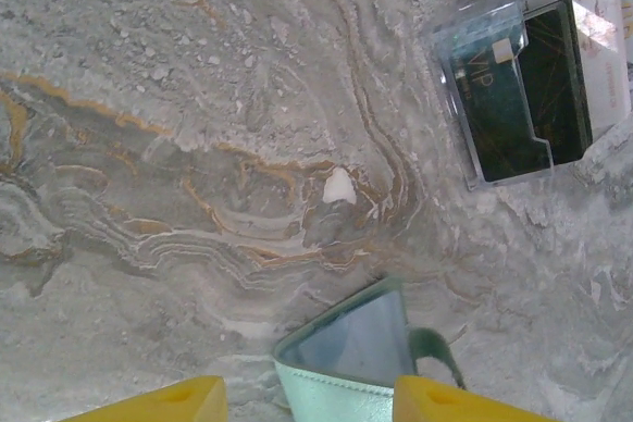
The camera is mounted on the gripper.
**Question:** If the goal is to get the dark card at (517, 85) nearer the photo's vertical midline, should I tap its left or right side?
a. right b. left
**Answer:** a

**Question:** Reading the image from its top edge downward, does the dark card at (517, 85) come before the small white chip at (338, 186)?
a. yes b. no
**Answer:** a

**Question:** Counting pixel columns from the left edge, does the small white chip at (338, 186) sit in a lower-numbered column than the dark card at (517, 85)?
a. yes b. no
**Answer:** a

